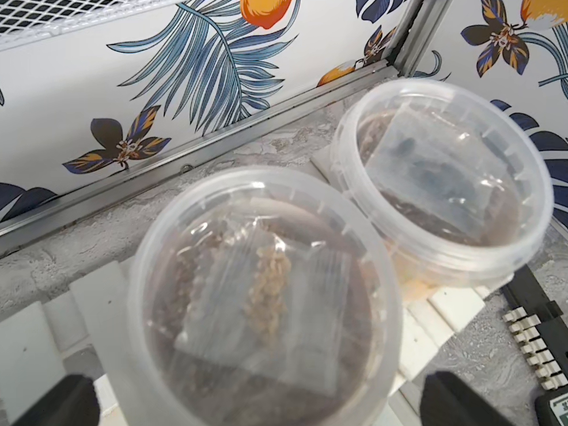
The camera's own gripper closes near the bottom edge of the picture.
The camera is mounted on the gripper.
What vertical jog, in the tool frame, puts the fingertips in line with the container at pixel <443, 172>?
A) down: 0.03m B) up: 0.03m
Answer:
B) up: 0.03m
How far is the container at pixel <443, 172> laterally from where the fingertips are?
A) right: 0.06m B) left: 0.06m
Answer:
A) right: 0.06m
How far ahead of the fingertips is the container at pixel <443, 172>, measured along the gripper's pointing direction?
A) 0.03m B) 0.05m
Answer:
B) 0.05m
